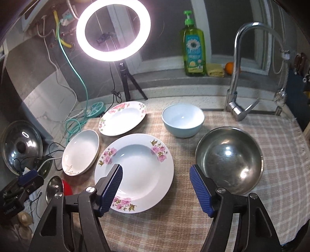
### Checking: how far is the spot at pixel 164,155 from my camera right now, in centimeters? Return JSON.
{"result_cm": 26.9}

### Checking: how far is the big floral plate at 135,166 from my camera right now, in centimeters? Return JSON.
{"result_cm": 29.2}

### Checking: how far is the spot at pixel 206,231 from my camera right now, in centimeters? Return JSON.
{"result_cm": 16.3}

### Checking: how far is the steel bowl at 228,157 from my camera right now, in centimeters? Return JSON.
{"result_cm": 21.4}

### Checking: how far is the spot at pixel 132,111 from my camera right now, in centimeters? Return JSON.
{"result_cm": 43.5}

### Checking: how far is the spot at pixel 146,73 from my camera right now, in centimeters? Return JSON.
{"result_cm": 55.6}

